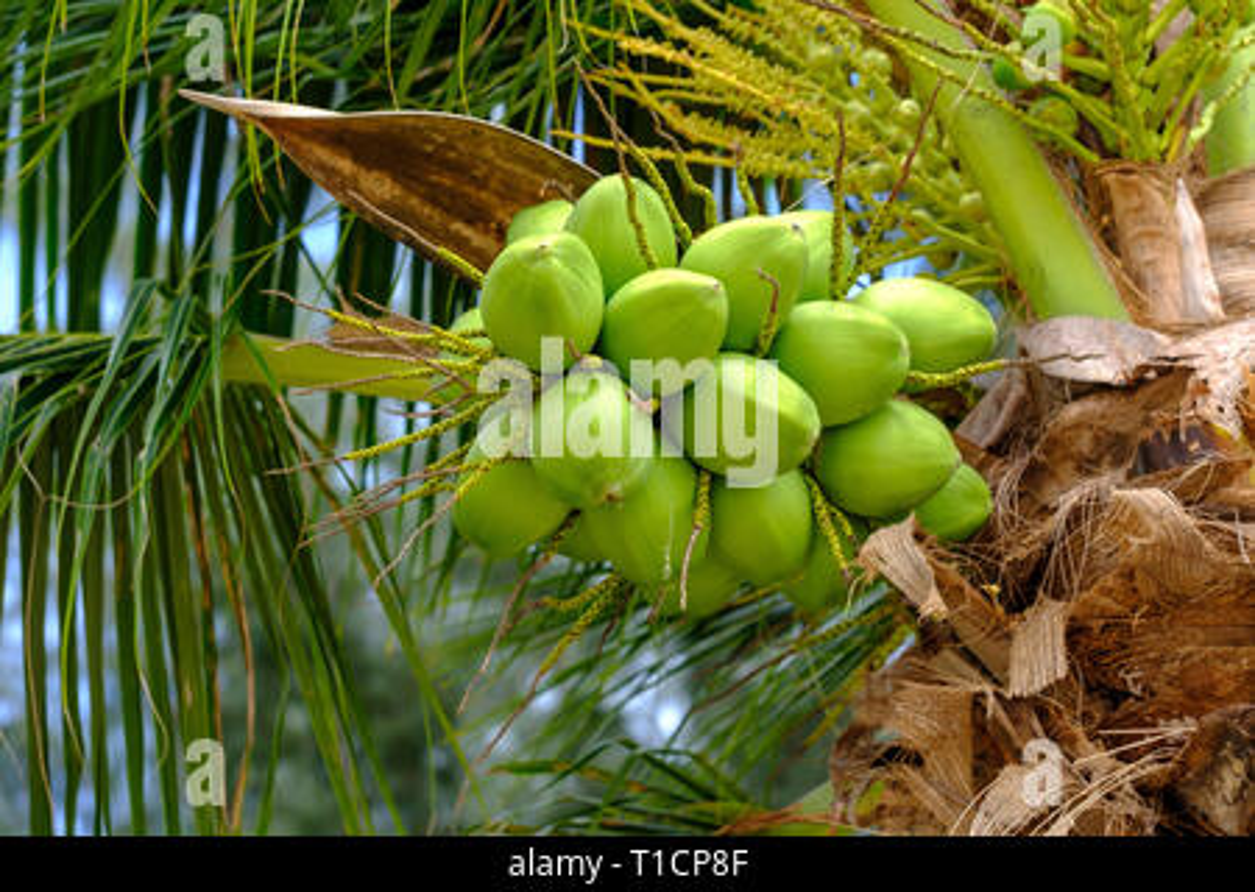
**Question:** what's the real distance the green coconut at pixel [743, 419] to the bunch of green coconut at pixel [732, 377]
Give it in cm. Number only.
**Answer:** 6

**Question:** Estimate the distance between the camera and the bunch of green coconut at pixel [732, 377]. Give it in cm. Number only.
**Answer:** 329

**Question:** Camera distance of the green coconut at pixel [743, 419]? Give it in cm. Number only.
**Answer:** 327

**Question:** Estimate how far the surface at [737, 296] lies from the surface at [1186, 709] in the physical scene. Give it in cm. Number only.
**Answer:** 89

**Question:** What's the distance to the surface at [1186, 709] from the camera position? Give it in cm. Number only.
**Answer:** 355

